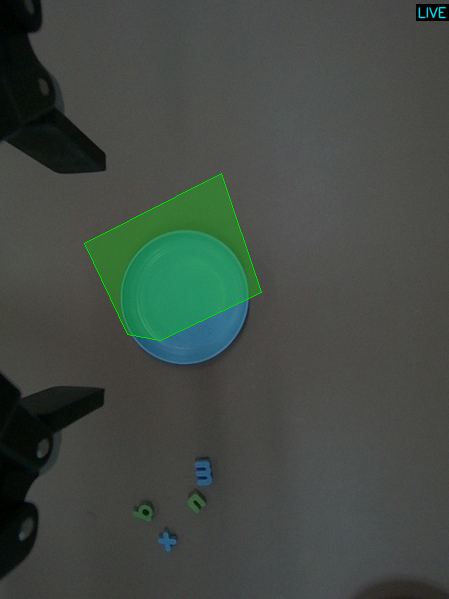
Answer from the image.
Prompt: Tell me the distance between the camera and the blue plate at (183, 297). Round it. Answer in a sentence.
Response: I'd estimate 22 inches.

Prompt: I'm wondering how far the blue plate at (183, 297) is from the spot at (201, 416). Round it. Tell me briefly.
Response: Around 7 inches, point to point.

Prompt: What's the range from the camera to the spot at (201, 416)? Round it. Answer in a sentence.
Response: I'd say 22 inches.

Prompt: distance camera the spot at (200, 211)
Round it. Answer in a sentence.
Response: Its depth is about 22 inches.

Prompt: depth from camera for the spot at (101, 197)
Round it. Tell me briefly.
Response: Maybe 24 inches.

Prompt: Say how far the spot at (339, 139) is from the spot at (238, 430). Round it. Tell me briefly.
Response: 18 inches or so.

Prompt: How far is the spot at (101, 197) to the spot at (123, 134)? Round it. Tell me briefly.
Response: Approximately 4 inches.

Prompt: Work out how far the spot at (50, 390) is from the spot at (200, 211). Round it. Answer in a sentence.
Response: I'd say 18 inches.

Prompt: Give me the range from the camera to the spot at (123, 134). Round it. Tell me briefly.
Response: Looks like 23 inches.

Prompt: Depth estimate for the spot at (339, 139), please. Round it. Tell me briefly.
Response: Looks like 21 inches.

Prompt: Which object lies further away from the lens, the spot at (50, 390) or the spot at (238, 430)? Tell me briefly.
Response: the spot at (238, 430)

